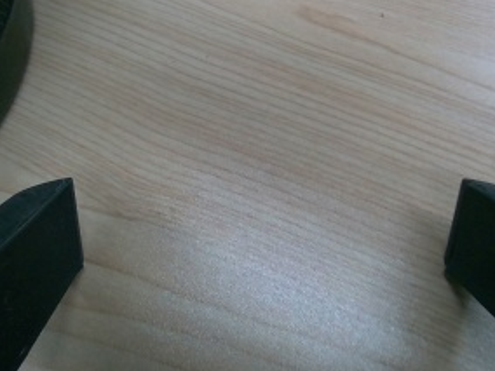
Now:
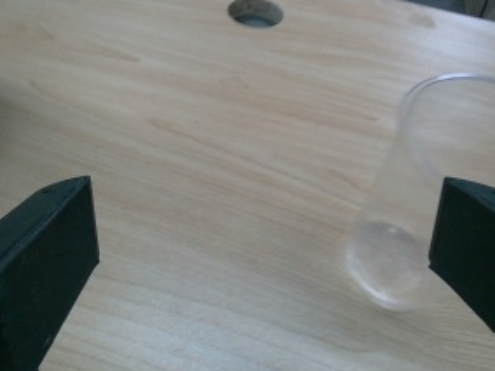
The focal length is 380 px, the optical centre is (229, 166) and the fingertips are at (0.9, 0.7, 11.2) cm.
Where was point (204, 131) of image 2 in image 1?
[397, 33]
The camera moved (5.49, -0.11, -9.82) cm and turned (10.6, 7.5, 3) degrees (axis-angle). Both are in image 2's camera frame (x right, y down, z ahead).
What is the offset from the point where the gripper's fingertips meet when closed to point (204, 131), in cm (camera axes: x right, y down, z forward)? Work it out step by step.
In image 1: (397, 33)
Lens distortion: small
Corrected for the turn = (397, 33) rotated by (-10.6, -7.5, -3) degrees = (330, 106)
Disparity in x = 330 − 204 = 126 px
Pixels from centre = 330 − 229 = 101 px
Depth = (focal length × move right − pixels from centre × move ahead) ÷ disparity = (380 × 5.49 − 101 × (-9.82)) ÷ 126 = (2086.2 − (-991.82)) ÷ 126 = 3078.02 ÷ 126 = 24.4 cm
Right of the camera = (x − centre x) × depth ÷ focal length = (204 − 229) × 24.4 ÷ 380 = -1.6 cm
Down from the camera = (y − centre y) × depth ÷ focal length = (131 − 166) × 24.4 ÷ 380 = -2.2 cm
Offset = (right, down, depth) − fingertips = (-1.6, -2.2, 24.4) − (0.9, 0.7, 11.2) = (-2.5, -2.9, 13.2) cm
Between the fingers? no
